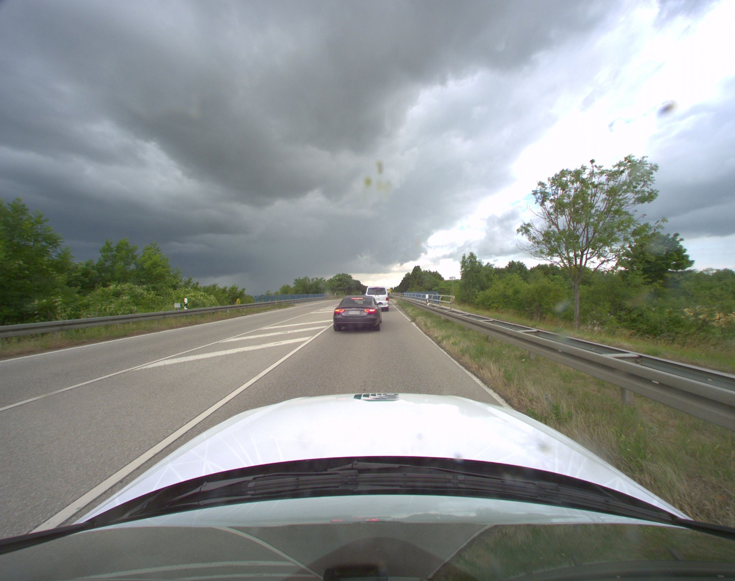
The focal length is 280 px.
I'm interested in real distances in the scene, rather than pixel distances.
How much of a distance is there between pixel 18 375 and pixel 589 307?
16.3 m

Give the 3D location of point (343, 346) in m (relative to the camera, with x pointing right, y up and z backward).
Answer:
(-0.84, -1.61, -7.83)

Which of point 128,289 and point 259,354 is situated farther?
point 128,289

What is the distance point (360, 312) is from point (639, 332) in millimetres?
10019

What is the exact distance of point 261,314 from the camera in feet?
67.7

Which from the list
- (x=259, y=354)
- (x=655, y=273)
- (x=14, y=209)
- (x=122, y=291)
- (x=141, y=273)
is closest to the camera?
(x=259, y=354)

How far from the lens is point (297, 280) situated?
187 ft

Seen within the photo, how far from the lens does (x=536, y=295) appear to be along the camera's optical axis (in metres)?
13.7

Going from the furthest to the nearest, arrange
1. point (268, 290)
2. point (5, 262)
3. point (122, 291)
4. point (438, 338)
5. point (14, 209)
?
1. point (268, 290)
2. point (122, 291)
3. point (14, 209)
4. point (5, 262)
5. point (438, 338)

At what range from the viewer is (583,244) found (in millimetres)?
10459

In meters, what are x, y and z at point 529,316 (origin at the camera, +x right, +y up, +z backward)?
(7.92, -1.36, -13.89)

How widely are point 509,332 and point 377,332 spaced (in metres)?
5.89

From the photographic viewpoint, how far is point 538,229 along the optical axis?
11.1m

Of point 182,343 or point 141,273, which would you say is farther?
point 141,273

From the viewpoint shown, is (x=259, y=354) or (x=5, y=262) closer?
(x=259, y=354)

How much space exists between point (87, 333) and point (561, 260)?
655 inches

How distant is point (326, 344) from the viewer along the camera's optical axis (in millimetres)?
8217

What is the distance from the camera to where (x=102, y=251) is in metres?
17.1

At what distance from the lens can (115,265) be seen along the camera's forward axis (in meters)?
17.6

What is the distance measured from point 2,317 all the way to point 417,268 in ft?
202

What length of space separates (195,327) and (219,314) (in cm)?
438

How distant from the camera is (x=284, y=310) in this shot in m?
23.9

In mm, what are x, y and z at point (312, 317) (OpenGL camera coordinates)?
(-3846, -1759, -17491)
